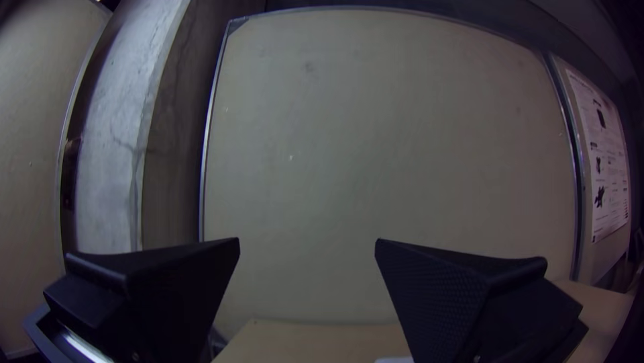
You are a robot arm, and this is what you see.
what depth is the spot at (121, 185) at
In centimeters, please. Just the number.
46.3
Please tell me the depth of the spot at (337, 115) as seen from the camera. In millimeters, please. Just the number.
642
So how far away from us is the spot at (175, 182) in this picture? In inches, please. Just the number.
23.5
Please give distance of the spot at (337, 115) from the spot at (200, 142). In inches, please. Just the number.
17.8
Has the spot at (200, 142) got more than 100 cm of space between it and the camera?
no
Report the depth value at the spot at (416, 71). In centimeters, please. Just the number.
62.5
